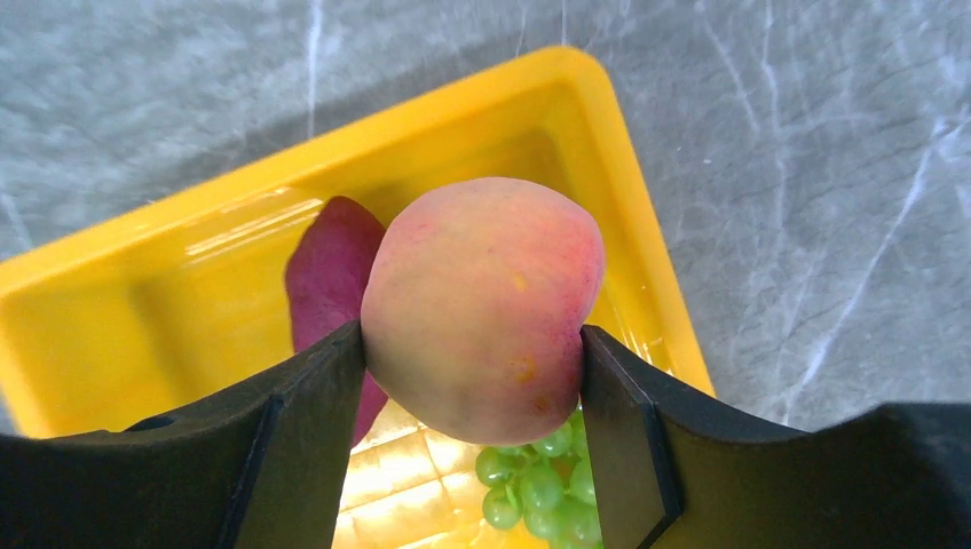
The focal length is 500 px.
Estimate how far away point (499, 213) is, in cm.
13.1
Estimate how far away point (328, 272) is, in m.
0.191
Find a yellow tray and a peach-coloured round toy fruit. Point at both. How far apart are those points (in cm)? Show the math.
Yellow tray: pixel (143, 303), depth ≈ 23.7 cm
Peach-coloured round toy fruit: pixel (483, 283), depth ≈ 12.2 cm
Offset in the image plane ≈ 16.7 cm
Depth offset = 23.7 − 12.2 = 11.5 cm
Straight-line distance = √(offset in the image plane² + depth offset²) = √(16.7² + 11.5²) = 20.3 cm
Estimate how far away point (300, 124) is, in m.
0.232
